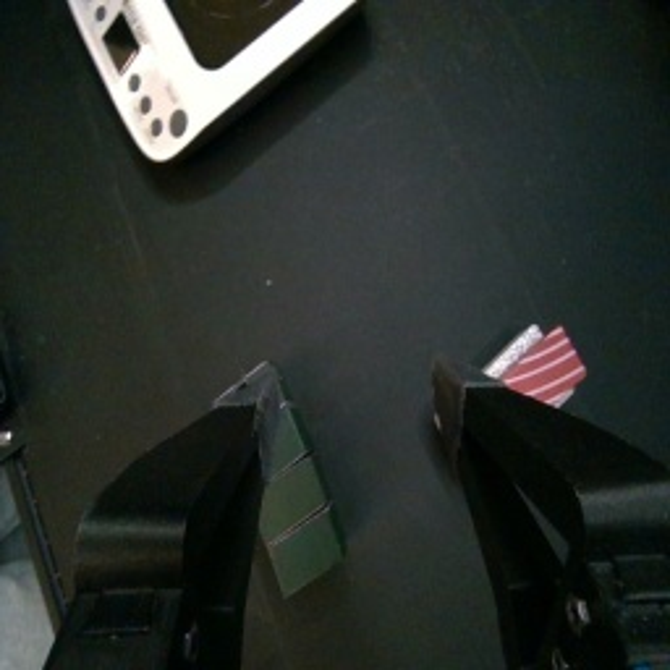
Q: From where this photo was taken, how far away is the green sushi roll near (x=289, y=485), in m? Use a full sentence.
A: Measured from the camera, the green sushi roll near (x=289, y=485) is 0.213 metres away.
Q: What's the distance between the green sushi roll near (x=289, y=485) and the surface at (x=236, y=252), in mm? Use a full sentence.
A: The segment joining the green sushi roll near (x=289, y=485) and the surface at (x=236, y=252) has a length of 117 millimetres.
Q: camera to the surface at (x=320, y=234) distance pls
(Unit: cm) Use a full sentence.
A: Measured from the camera, the surface at (x=320, y=234) is 26.3 centimetres away.
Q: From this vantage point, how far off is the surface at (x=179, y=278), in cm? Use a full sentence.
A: The camera sees the surface at (x=179, y=278) at a depth of 26.2 centimetres.
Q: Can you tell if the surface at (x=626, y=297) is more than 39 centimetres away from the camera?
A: no
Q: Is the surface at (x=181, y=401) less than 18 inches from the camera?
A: yes
